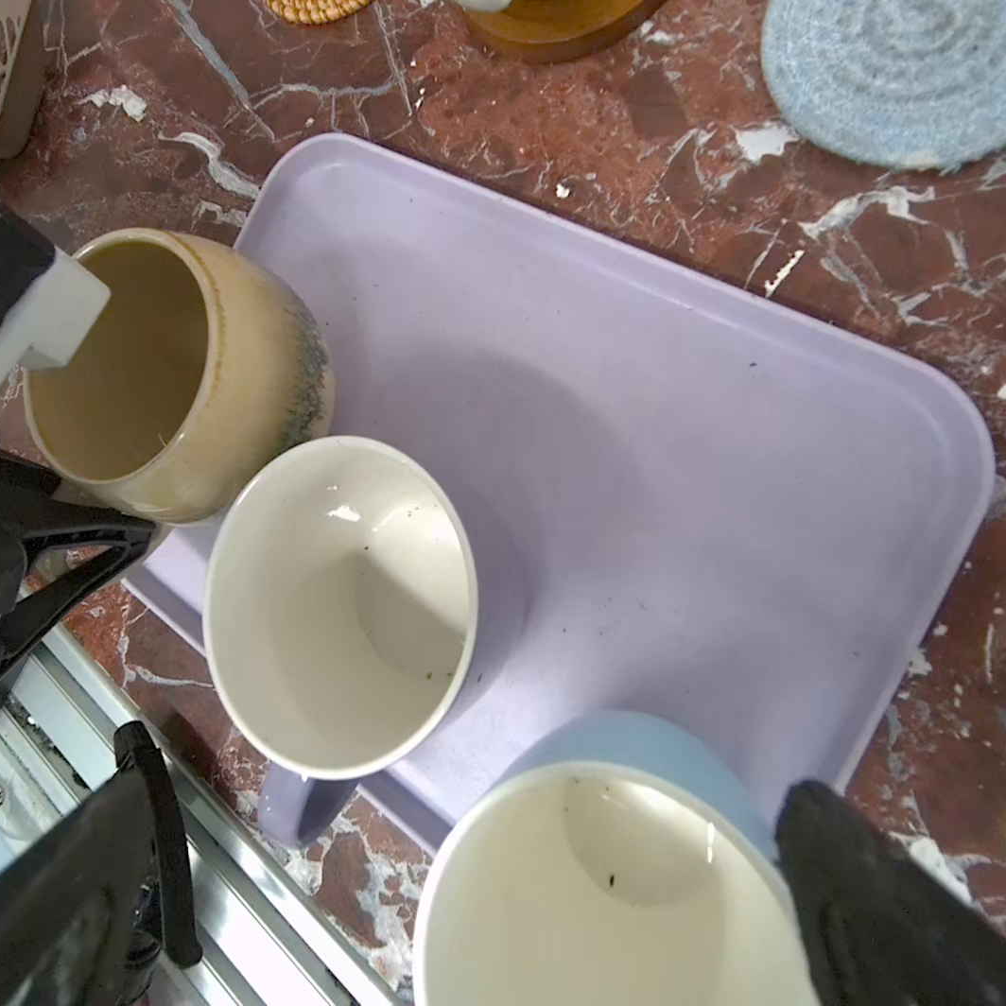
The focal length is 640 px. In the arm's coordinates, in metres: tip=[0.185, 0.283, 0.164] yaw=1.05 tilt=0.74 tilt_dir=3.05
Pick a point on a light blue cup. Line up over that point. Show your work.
Light blue cup: pixel (611, 875)
Going straight down, the gripper lands at: (594, 667)
Error right in the picture ≈ 0.004 m
Error up in the picture ≈ -0.062 m
Picture right, in the arm's axes = (cos(yaw), sin(yaw)) = (cos(1.05), sin(1.05)) = (0.498, 0.867)
Picture up, in the arm's axes = (-sin(yaw), cos(yaw)) = (-0.867, 0.498)
Move = error right × picture right + error up × picture up = 0.004 × (0.498, 0.867) + (-0.062) × (-0.867, 0.498) = (0.056, -0.027) m
Target = tip + move = (0.185, 0.283) + (0.056, -0.027) = (0.241, 0.256) m
Length of the move = √(0.056² + (-0.027)²) = 0.062 m
Lined up before moving (within 0.02 m)? 0.062 ≥ 0.02, so no
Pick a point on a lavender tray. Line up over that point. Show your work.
Lavender tray: pixel (650, 421)
Going straight down, the gripper lands at: (594, 667)
Error right in the picture ≈ 0.025 m
Error up in the picture ≈ 0.085 m
Picture right, in the arm's axes = (cos(yaw), sin(yaw)) = (cos(1.05), sin(1.05)) = (0.498, 0.867)
Picture up, in the arm's axes = (-sin(yaw), cos(yaw)) = (-0.867, 0.498)
Move = error right × picture right + error up × picture up = 0.025 × (0.498, 0.867) + 0.085 × (-0.867, 0.498) = (-0.061, 0.064) m
Target = tip + move = (0.185, 0.283) + (-0.061, 0.064) = (0.124, 0.347) m
Length of the move = √((-0.061)² + 0.064²) = 0.088 m
Lined up before moving (within 0.02 m)? 0.088 ≥ 0.02, so no
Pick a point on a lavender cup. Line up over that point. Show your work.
Lavender cup: pixel (341, 603)
Going straight down, the gripper lands at: (594, 667)
Error right in the picture ≈ -0.093 m
Error up in the picture ≈ 0.022 m
Picture right, in the arm's axes = (cos(yaw), sin(yaw)) = (cos(1.05), sin(1.05)) = (0.498, 0.867)
Picture up, in the arm's axes = (-sin(yaw), cos(yaw)) = (-0.867, 0.498)
Move = error right × picture right + error up × picture up = -0.093 × (0.498, 0.867) + 0.022 × (-0.867, 0.498) = (-0.065, -0.070) m
Target = tip + move = (0.185, 0.283) + (-0.065, -0.070) = (0.120, 0.213) m
Length of the move = √((-0.065)² + (-0.070)²) = 0.096 m
Lined up before moving (within 0.02 m)? 0.096 ≥ 0.02, so no
